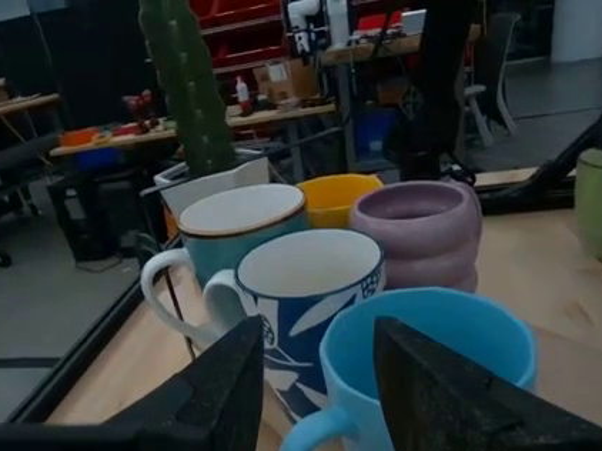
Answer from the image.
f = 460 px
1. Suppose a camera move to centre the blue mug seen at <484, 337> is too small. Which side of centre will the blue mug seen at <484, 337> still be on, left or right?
right
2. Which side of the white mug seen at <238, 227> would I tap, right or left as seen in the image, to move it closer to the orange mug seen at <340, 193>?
left
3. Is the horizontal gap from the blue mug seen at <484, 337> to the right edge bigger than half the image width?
no
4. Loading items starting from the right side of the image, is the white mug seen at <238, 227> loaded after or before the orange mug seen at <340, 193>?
after
